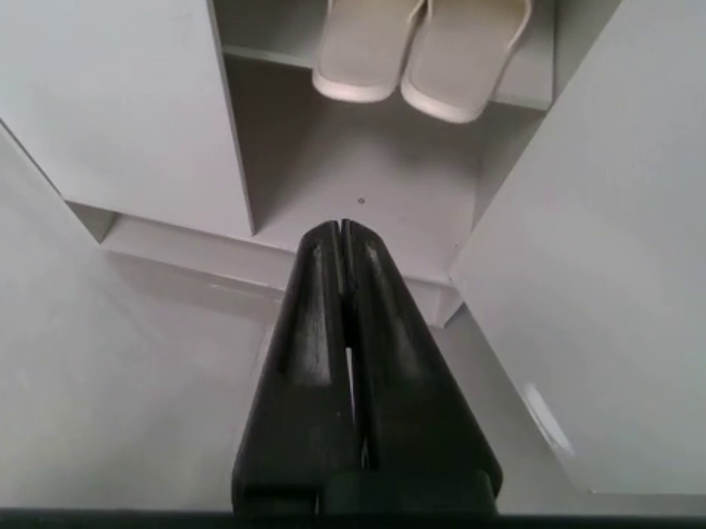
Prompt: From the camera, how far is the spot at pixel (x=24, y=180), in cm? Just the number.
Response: 88.4

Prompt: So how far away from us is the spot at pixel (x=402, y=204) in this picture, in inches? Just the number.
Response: 28.6

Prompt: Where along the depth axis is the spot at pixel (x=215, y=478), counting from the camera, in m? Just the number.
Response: 0.703

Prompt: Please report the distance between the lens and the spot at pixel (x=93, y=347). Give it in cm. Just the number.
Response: 74.6

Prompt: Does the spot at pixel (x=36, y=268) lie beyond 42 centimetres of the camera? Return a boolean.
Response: True

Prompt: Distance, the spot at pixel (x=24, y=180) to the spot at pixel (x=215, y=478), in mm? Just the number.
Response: 683

